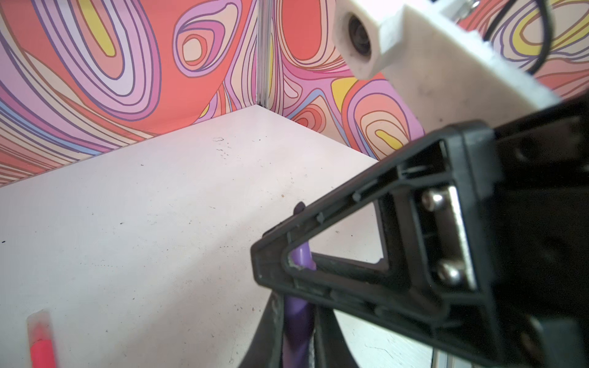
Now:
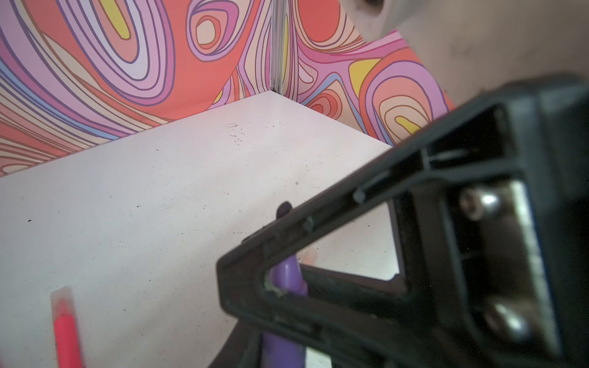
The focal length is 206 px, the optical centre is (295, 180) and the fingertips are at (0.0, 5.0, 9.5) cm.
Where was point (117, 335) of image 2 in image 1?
[98, 357]
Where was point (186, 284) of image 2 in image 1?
[171, 301]
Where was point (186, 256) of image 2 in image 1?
[172, 272]
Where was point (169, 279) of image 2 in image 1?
[154, 297]
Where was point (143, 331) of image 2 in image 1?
[126, 351]
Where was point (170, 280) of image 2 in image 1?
[155, 298]
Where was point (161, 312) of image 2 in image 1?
[145, 331]
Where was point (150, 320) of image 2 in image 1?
[133, 340]
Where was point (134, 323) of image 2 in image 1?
[117, 344]
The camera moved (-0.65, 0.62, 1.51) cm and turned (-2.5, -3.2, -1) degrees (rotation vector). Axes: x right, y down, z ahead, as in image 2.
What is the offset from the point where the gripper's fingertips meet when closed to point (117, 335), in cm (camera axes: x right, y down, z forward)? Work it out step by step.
Match in image 1: (98, 357)
Lens distortion: small
Without the rotation = (98, 357) rotated by (2.5, 3.2, 1) degrees = (122, 331)
Shift in x = 122 - 117 = 5 px, too small to triangulate
Depth by eye ~ 22.8 cm
Right of the camera ~ -19.8 cm
Down from the camera ~ 16.0 cm
From the fingertips = (right, down, depth) - fingertips = (-19.8, 16.0, 22.8) - (0.0, 5.0, 9.5) = (-19.8, 11.0, 13.3) cm
Between the fingers? no
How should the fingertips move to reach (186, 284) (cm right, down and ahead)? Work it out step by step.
Match in image 1: (171, 301)
Lens distortion: small
Without the rotation = (171, 301) rotated by (2.5, 3.2, 1) degrees = (187, 284)
Shift in x = 187 - 186 = 1 px, too small to triangulate
Depth by eye ~ 27.4 cm
Right of the camera ~ -14.5 cm
Down from the camera ~ 12.9 cm
From the fingertips = (right, down, depth) - fingertips = (-14.5, 12.9, 27.4) - (0.0, 5.0, 9.5) = (-14.5, 7.9, 17.9) cm
Between the fingers? no
